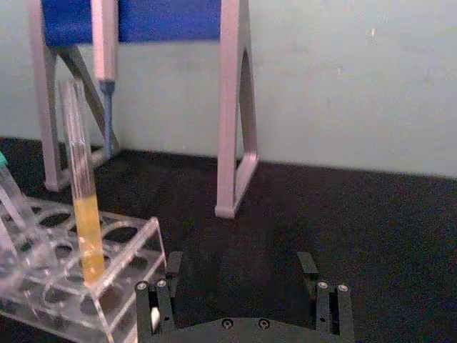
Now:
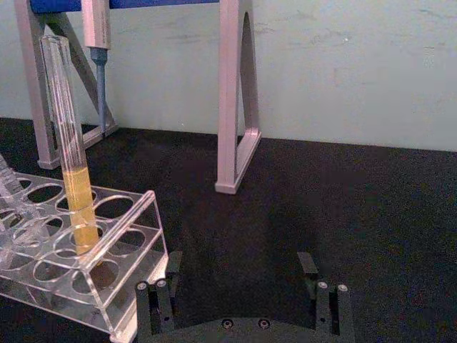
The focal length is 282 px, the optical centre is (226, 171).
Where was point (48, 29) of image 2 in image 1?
[60, 60]
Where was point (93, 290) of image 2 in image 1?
[99, 312]
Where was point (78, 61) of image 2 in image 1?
[86, 86]
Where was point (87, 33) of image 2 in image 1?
[97, 66]
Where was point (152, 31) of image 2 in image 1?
[156, 60]
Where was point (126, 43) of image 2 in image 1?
[132, 71]
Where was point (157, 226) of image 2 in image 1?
[160, 251]
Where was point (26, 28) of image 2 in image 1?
[40, 60]
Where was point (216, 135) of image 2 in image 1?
[215, 159]
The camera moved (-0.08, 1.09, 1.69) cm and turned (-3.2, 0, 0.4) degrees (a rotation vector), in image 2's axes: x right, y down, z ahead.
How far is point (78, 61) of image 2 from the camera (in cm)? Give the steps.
Same point in image 1: (86, 86)
Lens distortion: small
Corrected for the turn = (86, 86) rotated by (3.2, 0, -0.4) degrees = (83, 70)
Shift in y = 70 - 61 = 9 px, too small to triangulate
Depth by eye ≈ 44.0 cm
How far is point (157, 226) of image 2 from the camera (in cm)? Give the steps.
Same point in image 1: (160, 251)
Lens distortion: small
Corrected for the turn = (160, 251) rotated by (3.2, 0, -0.4) degrees = (161, 235)
Shift in y = 235 - 226 = 9 px, too small to triangulate
Depth by eye ≈ 23.3 cm
